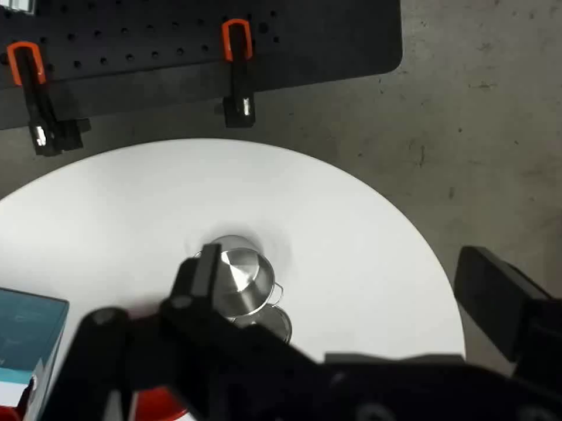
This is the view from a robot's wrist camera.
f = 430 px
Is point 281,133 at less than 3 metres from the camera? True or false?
true
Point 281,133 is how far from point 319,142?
~0.14 metres
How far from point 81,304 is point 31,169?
~0.86 metres
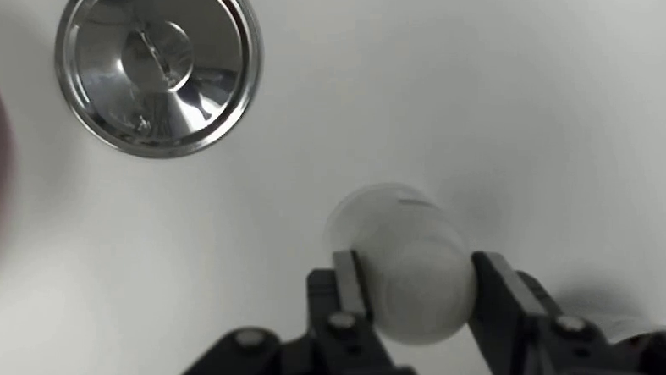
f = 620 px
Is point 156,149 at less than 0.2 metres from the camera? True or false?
false
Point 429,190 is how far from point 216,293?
~0.12 metres
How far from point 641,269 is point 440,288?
~0.21 metres
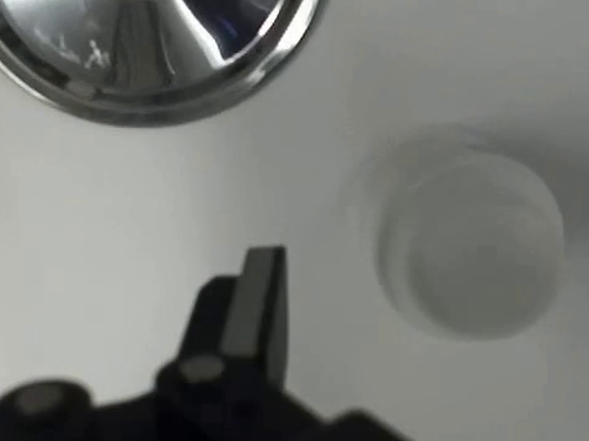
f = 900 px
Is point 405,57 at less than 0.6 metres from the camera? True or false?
true
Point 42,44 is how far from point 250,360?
~0.14 metres
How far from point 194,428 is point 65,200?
~0.15 metres
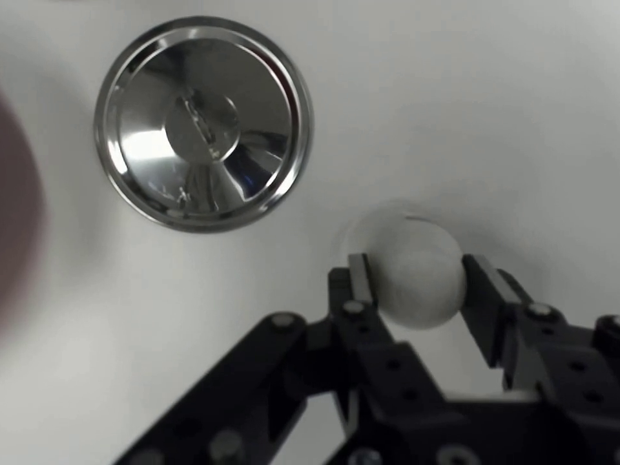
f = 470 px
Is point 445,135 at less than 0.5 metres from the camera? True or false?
true
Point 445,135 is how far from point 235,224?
~0.11 metres
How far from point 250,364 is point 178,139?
~0.15 metres
